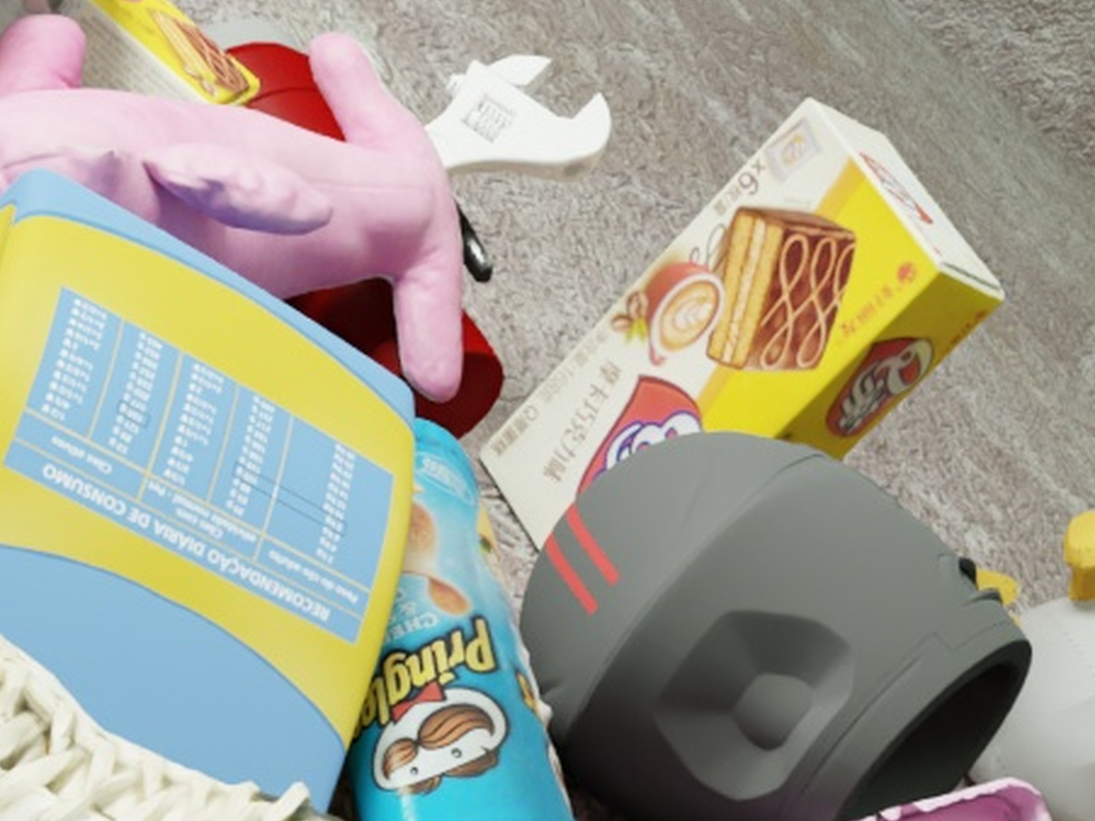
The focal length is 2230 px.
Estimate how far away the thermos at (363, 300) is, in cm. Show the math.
Edge pixels: (236, 44), (461, 437)
Physical span parallel to the image plane ≈ 19.8 cm
Span in the image = √((461 − 236)² + (437 − 44)²) = 453 px
Depth = focal length × physical span ÷ span in the image = 2230 × 19.8 ÷ 453 = 97.5 cm
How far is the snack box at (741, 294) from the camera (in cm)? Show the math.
Edge pixels: (909, 165), (533, 545)
Physical span parallel to the image plane ≈ 23.8 cm
Span in the image = √((909 − 533)² + (545 − 165)²) = 535 px
Depth = focal length × physical span ÷ span in the image = 2230 × 23.8 ÷ 535 = 99.2 cm
